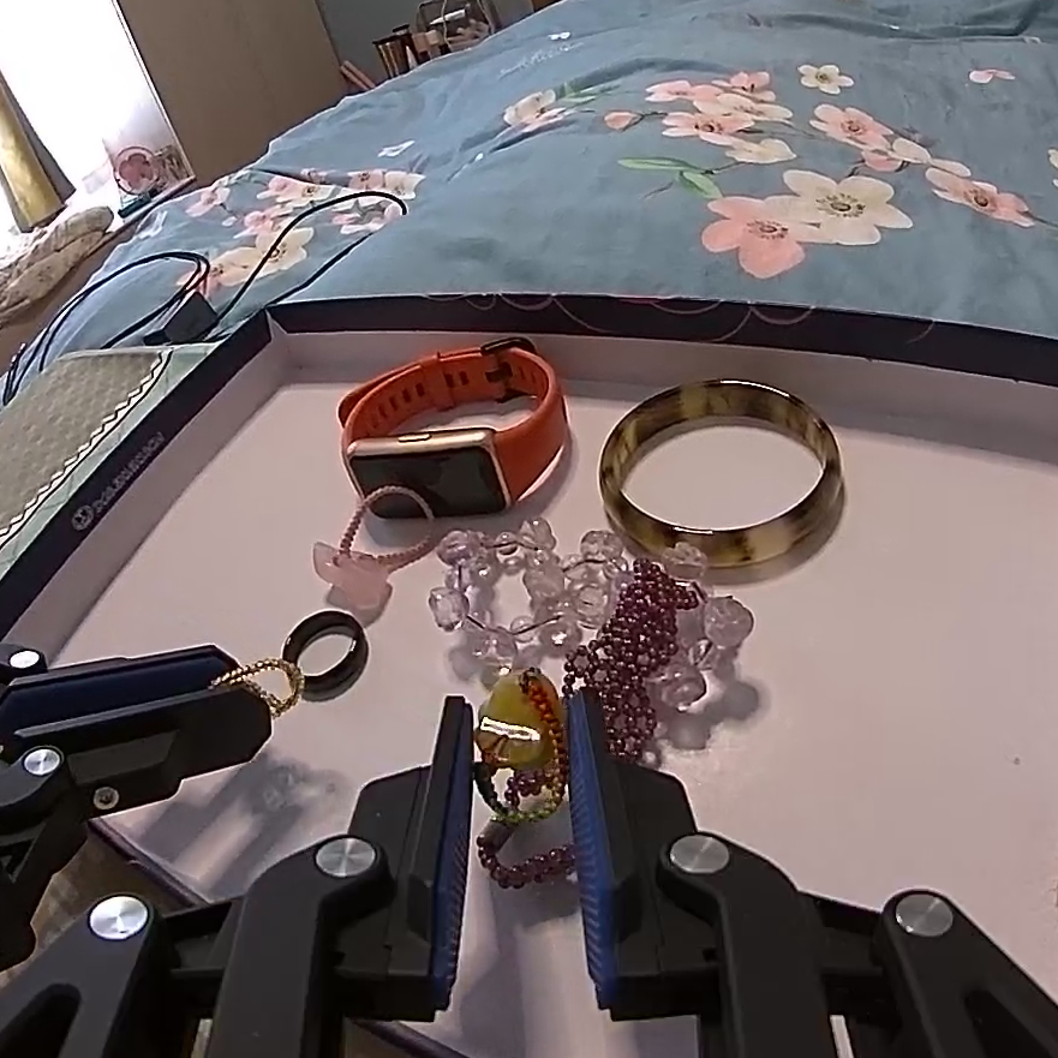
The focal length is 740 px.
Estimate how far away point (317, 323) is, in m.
0.268
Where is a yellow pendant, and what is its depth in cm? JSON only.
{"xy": [520, 716], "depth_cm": 12.3}
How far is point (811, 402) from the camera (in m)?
0.190
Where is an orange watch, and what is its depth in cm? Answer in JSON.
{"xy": [466, 472], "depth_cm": 18.9}
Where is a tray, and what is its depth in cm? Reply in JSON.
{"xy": [967, 700], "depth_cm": 12.7}
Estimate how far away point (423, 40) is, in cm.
200.7
